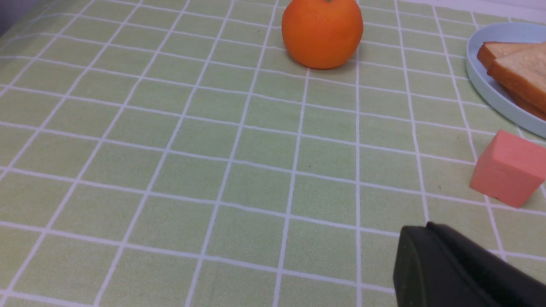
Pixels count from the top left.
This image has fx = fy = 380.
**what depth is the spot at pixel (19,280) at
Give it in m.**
0.216 meters

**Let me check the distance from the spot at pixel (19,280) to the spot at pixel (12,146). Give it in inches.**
4.3 inches

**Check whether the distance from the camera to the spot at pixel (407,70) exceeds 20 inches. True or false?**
false

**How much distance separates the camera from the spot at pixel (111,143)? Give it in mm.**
288 millimeters

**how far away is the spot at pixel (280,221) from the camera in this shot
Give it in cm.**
25.7 centimeters

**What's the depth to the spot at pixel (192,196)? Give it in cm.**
26.3 centimeters

